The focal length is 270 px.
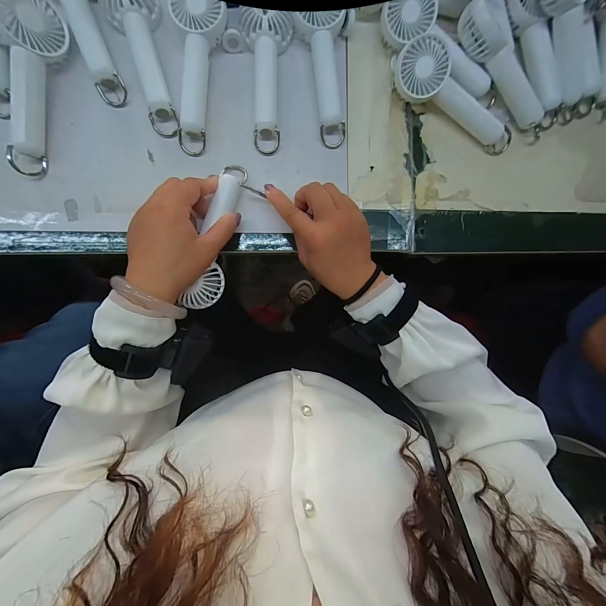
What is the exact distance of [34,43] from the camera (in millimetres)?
268

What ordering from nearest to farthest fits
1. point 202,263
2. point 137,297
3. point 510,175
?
point 137,297 → point 202,263 → point 510,175

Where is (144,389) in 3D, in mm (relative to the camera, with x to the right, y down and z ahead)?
(-155, 85, 268)

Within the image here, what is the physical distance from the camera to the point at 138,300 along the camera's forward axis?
0.24 metres

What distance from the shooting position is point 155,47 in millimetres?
295

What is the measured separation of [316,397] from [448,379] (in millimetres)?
149

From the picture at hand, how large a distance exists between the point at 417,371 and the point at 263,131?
309 mm

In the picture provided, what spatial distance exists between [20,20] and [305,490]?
0.48 m

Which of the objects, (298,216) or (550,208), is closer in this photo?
(298,216)

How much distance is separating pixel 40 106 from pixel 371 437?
456 millimetres

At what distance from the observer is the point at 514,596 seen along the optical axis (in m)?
0.15

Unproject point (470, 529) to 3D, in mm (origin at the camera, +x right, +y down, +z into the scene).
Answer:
(104, 141, 171)

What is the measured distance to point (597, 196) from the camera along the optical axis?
0.35m

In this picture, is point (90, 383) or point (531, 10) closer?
point (90, 383)

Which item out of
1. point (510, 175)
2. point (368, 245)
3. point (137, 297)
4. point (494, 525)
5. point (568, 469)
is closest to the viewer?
point (494, 525)

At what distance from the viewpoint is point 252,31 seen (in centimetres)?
29.4

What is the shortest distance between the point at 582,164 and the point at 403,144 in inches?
9.43

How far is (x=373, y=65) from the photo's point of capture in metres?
0.33

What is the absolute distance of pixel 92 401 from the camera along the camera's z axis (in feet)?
0.78

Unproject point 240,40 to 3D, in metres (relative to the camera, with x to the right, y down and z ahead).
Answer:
(-0.070, -0.290, 0.303)

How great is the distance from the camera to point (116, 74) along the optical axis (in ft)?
0.95

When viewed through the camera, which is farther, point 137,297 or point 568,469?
point 568,469

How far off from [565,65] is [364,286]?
356mm
